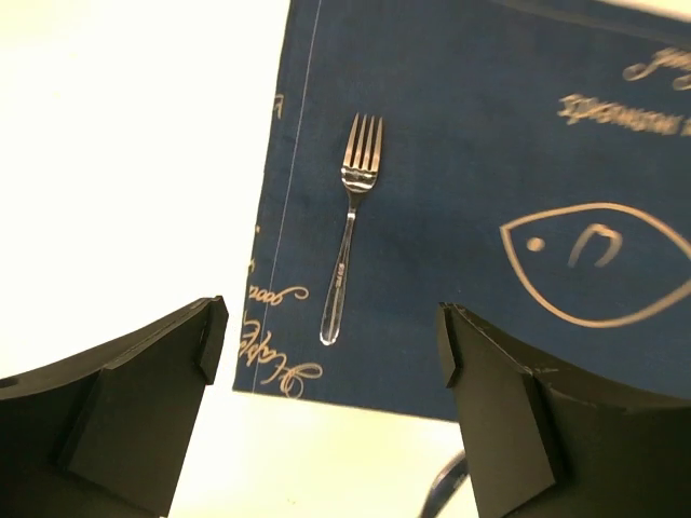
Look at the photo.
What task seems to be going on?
Probably picking up or placing cutlery

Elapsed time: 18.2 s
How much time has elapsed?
The elapsed time is 18.2 s.

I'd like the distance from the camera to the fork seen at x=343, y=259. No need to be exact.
14 inches

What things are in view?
A metal fork on a dark blue mat with tan writing and a fish drawing, a pale surface, part of a dark curved object, and two black gripper fingers.

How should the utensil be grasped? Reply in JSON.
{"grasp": "close the fingers across the middle of the handle", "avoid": "pressing on the tines", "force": "gentle but firm"}

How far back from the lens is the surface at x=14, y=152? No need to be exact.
13 inches

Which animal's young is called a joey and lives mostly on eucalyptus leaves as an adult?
The koala

